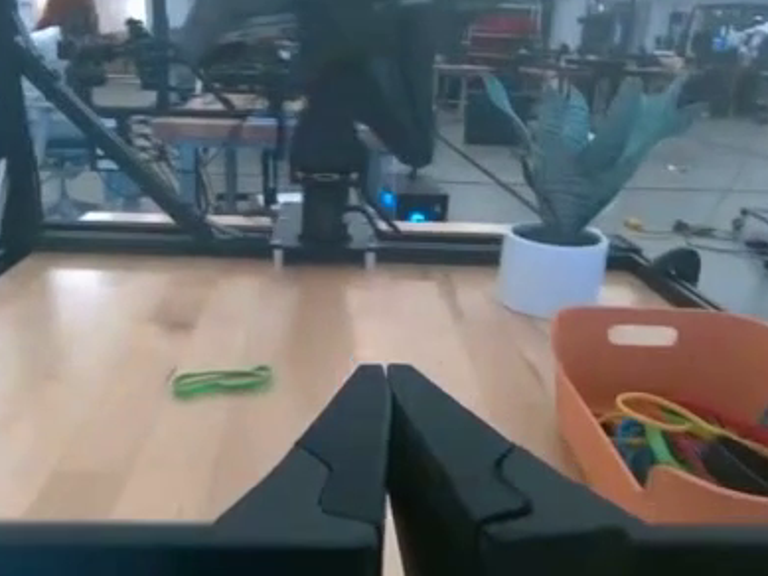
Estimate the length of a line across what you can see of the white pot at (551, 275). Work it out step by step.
Real size ≈ 9.7 cm
Edge pixels: (500, 269), (605, 273)
Size in pixels = sqrt((605 - 500)^2 + (273 - 269)^2) = 105 px
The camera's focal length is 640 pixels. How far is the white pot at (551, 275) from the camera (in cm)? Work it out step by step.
Distance = focal length * real size / size in pixels = 640 * 9.7 / 105 = 59.1 cm
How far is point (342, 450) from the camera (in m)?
0.07
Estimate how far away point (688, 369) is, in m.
0.44
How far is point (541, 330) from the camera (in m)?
0.60
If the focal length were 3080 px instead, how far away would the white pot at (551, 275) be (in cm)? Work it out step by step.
Distance = focal length * real size / size in pixels = 3080 * 9.7 / 105 = 284.5 cm
